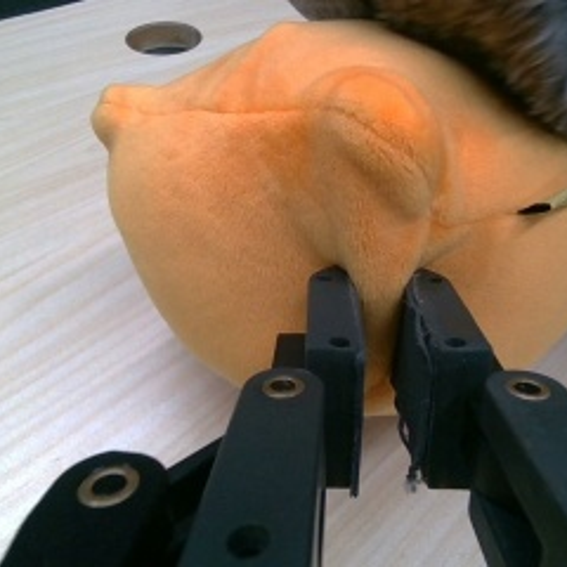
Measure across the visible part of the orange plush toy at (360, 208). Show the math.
Actual size ~ 10.8 cm
Endpoints: (146, 283), (563, 139)
Size in the image = sqrt((563 - 146)**2 + (283 - 139)**2) = 441 px
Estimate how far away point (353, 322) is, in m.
0.084
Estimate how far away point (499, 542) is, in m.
0.067
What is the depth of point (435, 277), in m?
0.099
